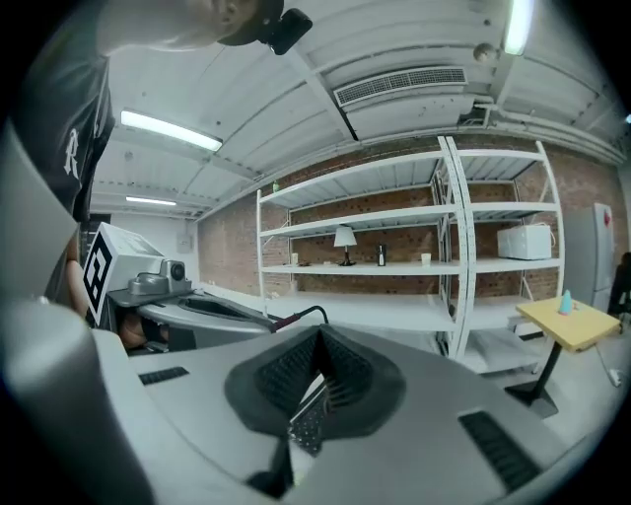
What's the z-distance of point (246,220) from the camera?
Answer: Estimated at 304.7 centimeters.
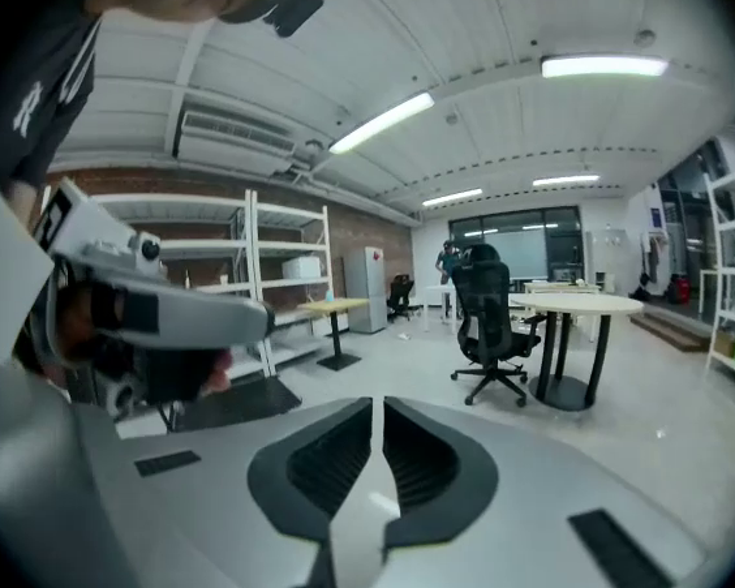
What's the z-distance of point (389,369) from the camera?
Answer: Estimated at 207.9 centimeters.
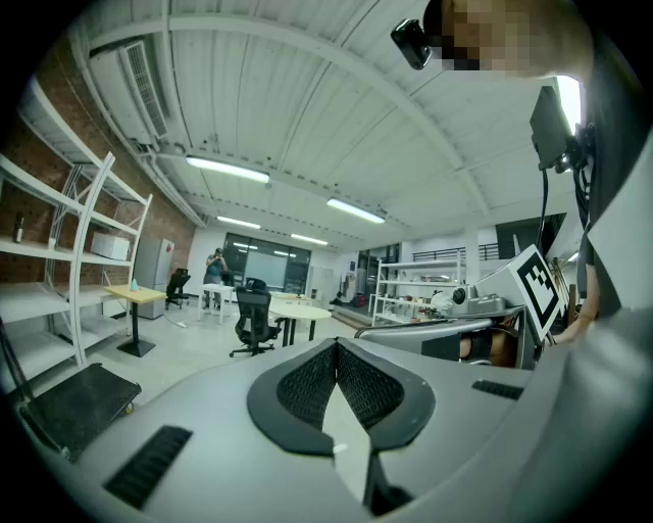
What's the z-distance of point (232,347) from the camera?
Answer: Estimated at 206.0 centimeters.
